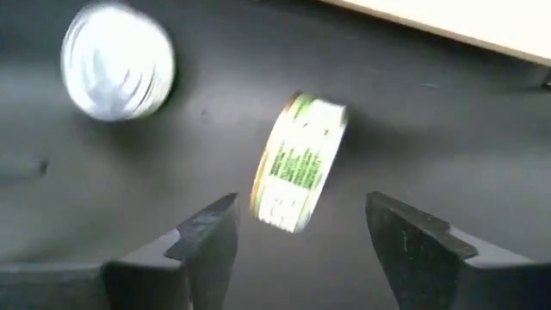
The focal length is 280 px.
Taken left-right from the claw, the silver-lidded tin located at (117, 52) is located 14cm to the left.
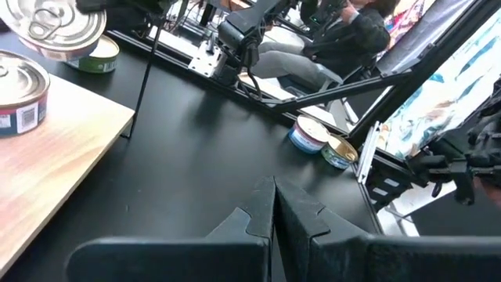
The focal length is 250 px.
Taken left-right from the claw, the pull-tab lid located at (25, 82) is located 23cm to the left.
